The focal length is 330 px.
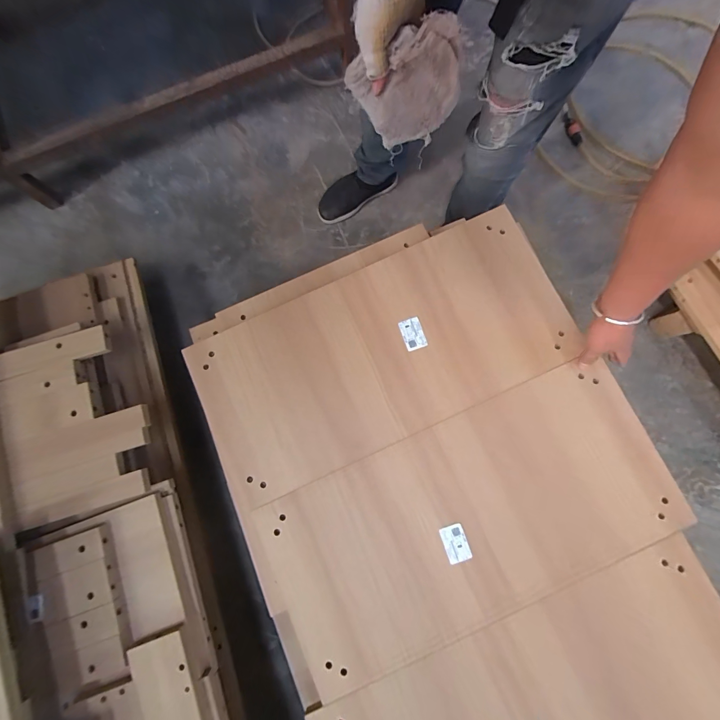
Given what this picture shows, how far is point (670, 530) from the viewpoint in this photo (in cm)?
56.8

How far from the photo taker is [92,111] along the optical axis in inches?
41.70

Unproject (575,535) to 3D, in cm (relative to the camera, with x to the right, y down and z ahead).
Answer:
(37.0, 30.0, 57.2)

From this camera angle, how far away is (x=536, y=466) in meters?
0.604

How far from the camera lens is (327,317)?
0.659 meters

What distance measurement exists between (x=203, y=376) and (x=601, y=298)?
68.6 centimetres

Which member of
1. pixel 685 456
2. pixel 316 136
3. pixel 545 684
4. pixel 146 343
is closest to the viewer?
pixel 545 684

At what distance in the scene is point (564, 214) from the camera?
936mm

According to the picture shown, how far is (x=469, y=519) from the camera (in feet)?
1.929

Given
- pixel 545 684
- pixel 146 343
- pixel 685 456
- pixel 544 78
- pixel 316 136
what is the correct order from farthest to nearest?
pixel 316 136, pixel 685 456, pixel 146 343, pixel 545 684, pixel 544 78

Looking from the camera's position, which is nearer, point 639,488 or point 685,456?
point 639,488

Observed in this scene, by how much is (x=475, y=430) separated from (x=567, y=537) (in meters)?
0.230

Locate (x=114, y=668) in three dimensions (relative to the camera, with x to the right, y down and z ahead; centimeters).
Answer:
(-38.4, 48.3, 52.3)

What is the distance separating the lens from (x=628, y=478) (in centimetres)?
58.5

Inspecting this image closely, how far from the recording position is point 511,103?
500 mm

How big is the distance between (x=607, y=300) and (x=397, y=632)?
2.080ft

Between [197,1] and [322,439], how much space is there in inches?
59.29

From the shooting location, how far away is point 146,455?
0.623 m

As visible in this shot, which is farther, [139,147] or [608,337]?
[139,147]

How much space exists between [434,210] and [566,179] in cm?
37.4

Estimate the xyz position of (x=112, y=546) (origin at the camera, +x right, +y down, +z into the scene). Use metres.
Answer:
(-0.419, 0.316, 0.566)

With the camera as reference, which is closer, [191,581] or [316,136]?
[191,581]

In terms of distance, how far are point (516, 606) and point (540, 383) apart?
38.5 cm
